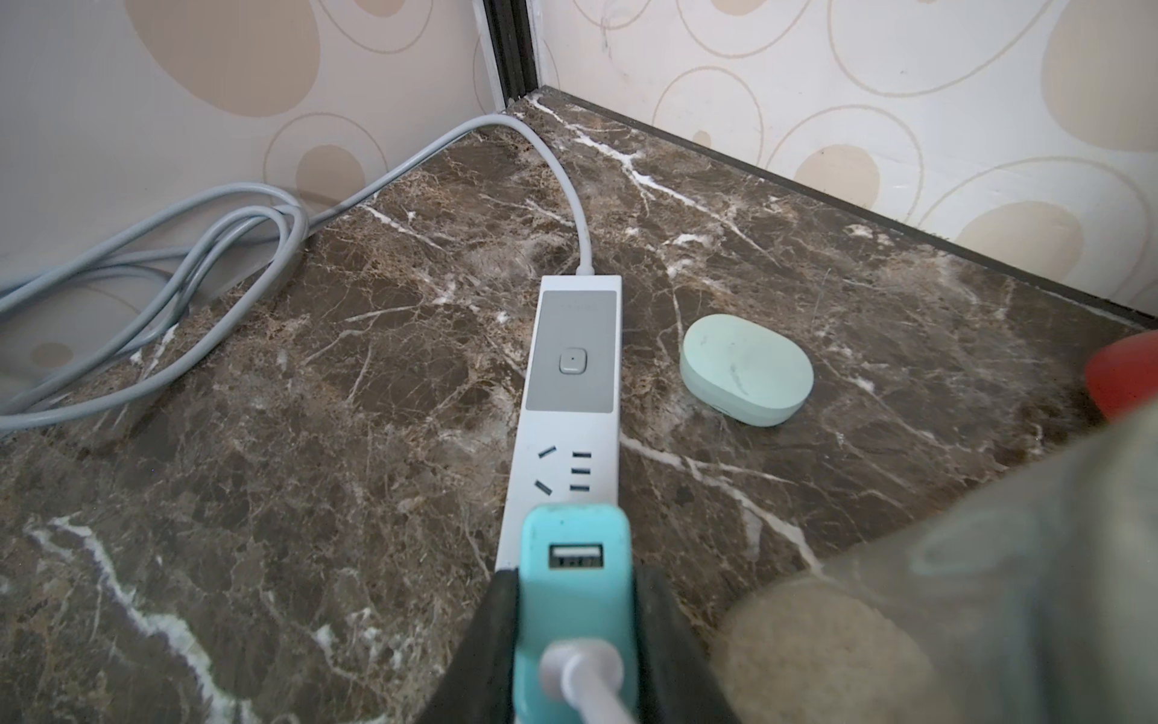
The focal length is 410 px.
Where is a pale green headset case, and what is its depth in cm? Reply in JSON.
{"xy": [745, 370], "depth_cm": 18.4}
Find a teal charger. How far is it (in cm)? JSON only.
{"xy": [573, 565], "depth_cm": 9.0}
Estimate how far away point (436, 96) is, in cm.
39.9
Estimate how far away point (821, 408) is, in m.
0.20
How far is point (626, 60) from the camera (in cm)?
35.8
